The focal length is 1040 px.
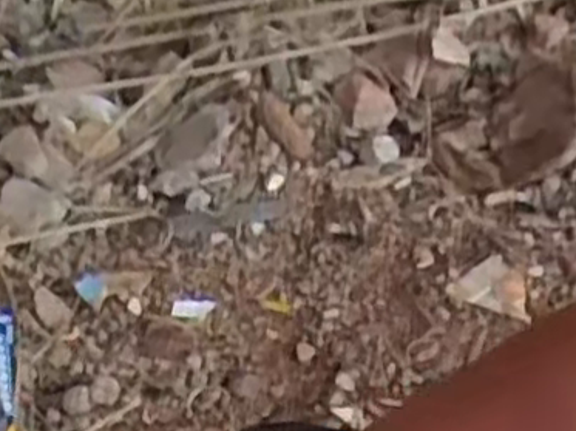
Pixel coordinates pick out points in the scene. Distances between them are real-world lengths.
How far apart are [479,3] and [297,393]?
634 millimetres

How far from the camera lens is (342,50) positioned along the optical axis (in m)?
1.29

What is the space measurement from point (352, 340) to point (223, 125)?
0.36 meters

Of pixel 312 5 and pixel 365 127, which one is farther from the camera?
pixel 312 5

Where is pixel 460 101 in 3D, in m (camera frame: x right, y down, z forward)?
(0.205, -0.136, 1.241)

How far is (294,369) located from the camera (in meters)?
0.99

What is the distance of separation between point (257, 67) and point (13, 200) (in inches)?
13.37

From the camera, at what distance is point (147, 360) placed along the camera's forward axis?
99.8cm

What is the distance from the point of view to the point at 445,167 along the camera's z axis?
1.17 m

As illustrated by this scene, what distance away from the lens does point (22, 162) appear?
3.914ft

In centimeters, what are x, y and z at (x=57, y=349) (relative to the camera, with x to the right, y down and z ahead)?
(-22.6, 13.2, 101.2)

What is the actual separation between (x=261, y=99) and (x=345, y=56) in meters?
0.12

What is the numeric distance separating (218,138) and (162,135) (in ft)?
0.22

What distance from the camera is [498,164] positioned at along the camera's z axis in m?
1.15

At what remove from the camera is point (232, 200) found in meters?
1.15

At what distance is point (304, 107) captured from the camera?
1.25 meters

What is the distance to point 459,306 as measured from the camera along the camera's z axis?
3.333 feet

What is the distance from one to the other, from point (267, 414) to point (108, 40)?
64.2 cm

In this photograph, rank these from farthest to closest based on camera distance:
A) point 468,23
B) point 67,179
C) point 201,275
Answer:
point 468,23
point 67,179
point 201,275

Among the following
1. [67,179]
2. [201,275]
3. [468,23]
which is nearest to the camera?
[201,275]

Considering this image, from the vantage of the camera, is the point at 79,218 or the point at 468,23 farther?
the point at 468,23

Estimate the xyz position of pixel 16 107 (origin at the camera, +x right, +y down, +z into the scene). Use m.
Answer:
(-0.334, -0.133, 1.267)

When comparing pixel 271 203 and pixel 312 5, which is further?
pixel 312 5
